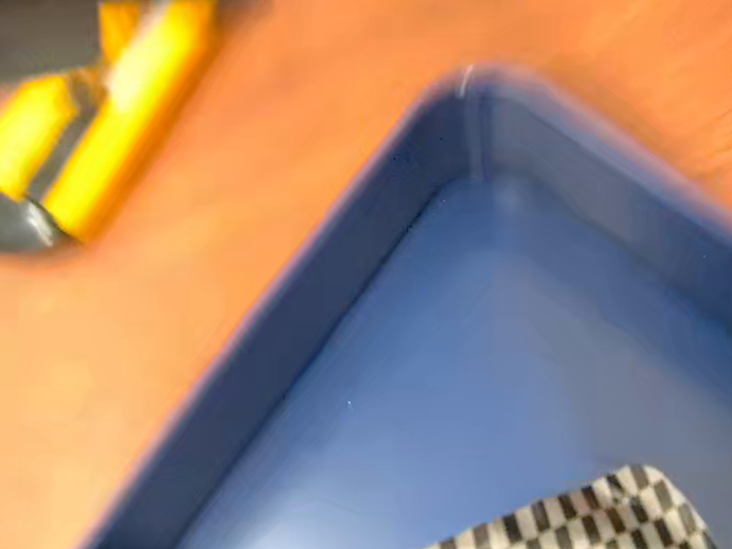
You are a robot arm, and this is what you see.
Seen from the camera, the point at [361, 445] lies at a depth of 20.6 centimeters.
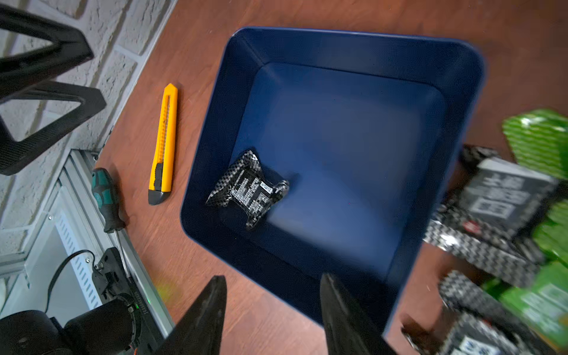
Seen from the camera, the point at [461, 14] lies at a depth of 15.8 centimeters.
